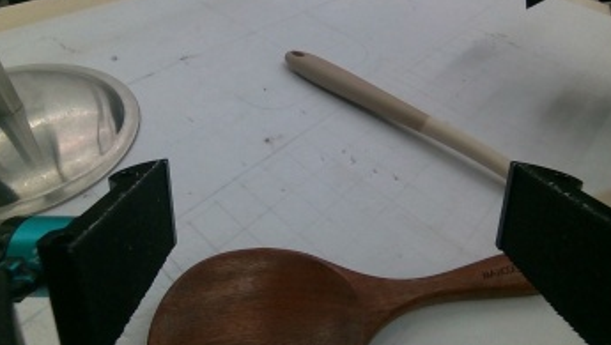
Prompt: Out of the spot at <571, 239> and the brown spoon at <277, 310>, which one is the farther away?
1) the spot at <571, 239>
2) the brown spoon at <277, 310>
Response: 2

Prompt: I'm trying to figure out how much farther back the spot at <225, 179> is than the spot at <209, 246>. Any idea?
1) 5.4 centimetres
2) 3.2 centimetres
3) 9.3 centimetres
4) 16.0 centimetres
Response: 2

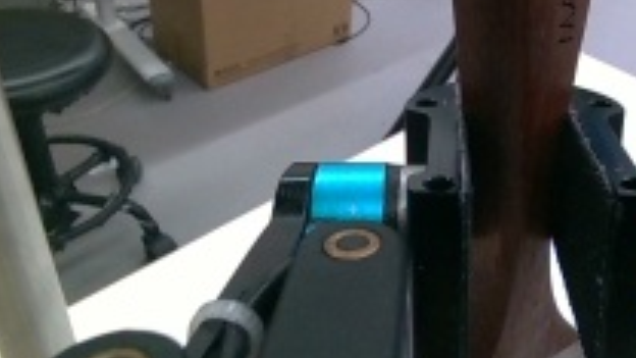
Prompt: Out of the spot at <209, 218> and the spot at <295, 50>, which one is the farther away?
1) the spot at <209, 218>
2) the spot at <295, 50>
Response: 2

Prompt: I'm trying to figure out how much farther back the spot at <353, 38> is than the spot at <136, 151>. Any idea?
1) 46.7 centimetres
2) 29.6 centimetres
Response: 1

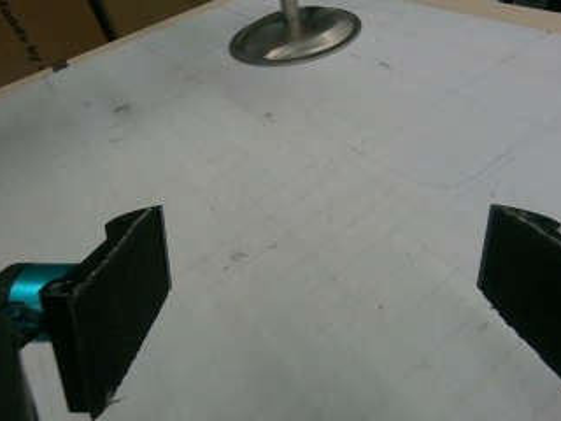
Prompt: Out of the mat at <307, 176> and the spot at <421, 37>, which one is the farther away?
1) the mat at <307, 176>
2) the spot at <421, 37>
Response: 2

